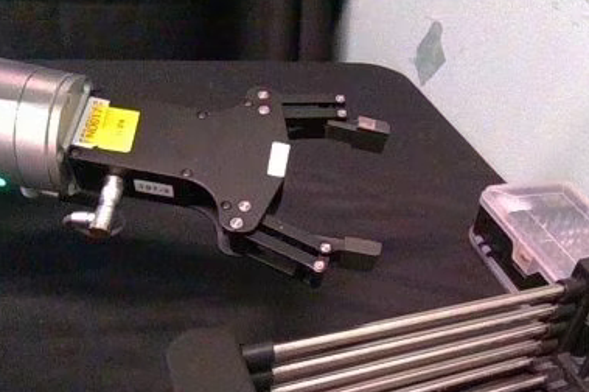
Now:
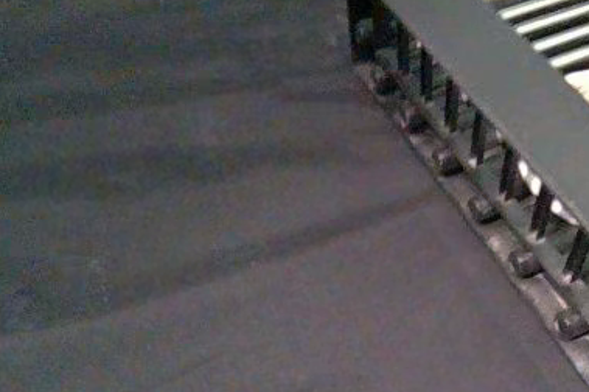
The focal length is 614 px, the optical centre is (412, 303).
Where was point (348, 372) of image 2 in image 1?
out of view
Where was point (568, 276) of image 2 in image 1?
out of view
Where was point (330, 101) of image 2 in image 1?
out of view
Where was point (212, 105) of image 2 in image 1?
out of view
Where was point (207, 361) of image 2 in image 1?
out of view
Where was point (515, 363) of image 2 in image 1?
out of view
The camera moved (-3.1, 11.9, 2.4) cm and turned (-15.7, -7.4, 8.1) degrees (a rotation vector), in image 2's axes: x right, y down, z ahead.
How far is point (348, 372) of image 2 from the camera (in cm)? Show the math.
Same point in image 1: out of view, so can't triangulate
Depth by eye: about 23.0 cm
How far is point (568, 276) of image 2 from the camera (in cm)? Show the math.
Same point in image 1: out of view, so can't triangulate
Depth by eye: about 22.4 cm
